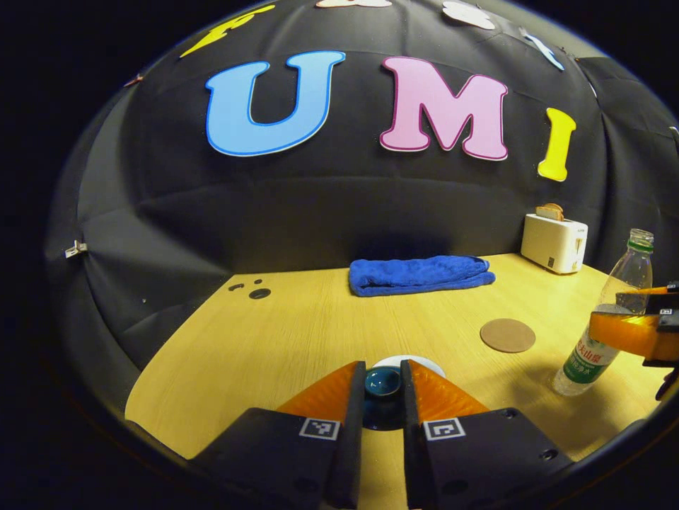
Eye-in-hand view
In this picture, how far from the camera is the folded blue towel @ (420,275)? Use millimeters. 515 millimeters.
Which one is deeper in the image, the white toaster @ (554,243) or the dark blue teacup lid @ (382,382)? The white toaster.
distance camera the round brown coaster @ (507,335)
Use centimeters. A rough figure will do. 26 centimeters.
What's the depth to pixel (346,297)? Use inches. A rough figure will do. 19 inches.
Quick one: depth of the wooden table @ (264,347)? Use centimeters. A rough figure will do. 32 centimeters.
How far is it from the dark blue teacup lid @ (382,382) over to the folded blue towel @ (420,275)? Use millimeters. 437 millimeters.
